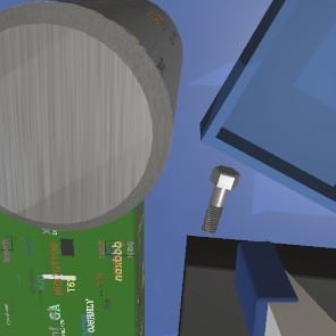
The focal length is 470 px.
From the wrist camera, does the box seen at (41, 290) show up left or right of the gripper?

From what I can see, left.

From the wrist camera, does the bolt show up left or right of the gripper?

From what I can see, right.

From the wrist camera, does the tray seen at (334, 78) show up left or right of the gripper?

From what I can see, right.

How far ahead of the fingertips is the tray, measured along the gripper's pointing direction?

About 11.9 cm, forward only.

